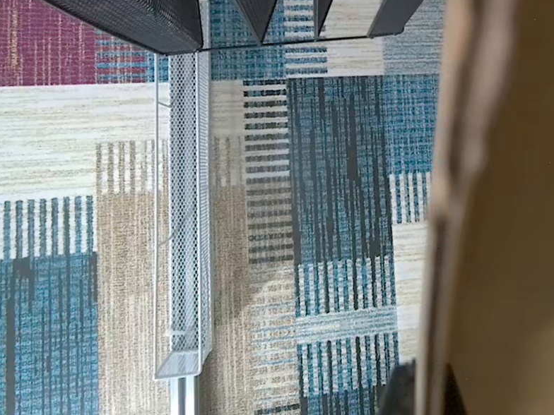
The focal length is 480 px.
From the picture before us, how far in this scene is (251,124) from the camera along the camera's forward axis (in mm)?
721

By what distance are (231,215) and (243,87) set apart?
0.565 feet

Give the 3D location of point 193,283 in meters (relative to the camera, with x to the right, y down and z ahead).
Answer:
(-0.096, 0.085, 0.703)

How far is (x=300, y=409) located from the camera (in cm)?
74.3

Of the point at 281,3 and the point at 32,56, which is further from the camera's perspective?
the point at 32,56

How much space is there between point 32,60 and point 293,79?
1.123 ft

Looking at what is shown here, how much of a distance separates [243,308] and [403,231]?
24.4 centimetres

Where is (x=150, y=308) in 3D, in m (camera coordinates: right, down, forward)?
(-0.153, 0.119, 0.750)

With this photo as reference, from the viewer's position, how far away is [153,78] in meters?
0.73

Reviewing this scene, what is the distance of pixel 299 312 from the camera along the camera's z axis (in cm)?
73.4

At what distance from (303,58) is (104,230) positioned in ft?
1.13

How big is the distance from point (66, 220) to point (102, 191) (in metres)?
0.06

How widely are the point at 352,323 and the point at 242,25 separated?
436 millimetres

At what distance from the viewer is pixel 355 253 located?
71.6 centimetres

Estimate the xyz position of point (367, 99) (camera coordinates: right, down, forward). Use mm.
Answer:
(132, -149, 695)

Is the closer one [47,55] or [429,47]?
[429,47]

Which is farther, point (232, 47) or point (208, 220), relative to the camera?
point (232, 47)

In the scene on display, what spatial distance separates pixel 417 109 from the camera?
0.69 metres

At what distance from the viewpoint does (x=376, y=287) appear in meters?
0.72

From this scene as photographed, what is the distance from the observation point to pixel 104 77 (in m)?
0.73

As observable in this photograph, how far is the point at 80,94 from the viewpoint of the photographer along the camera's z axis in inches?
29.15
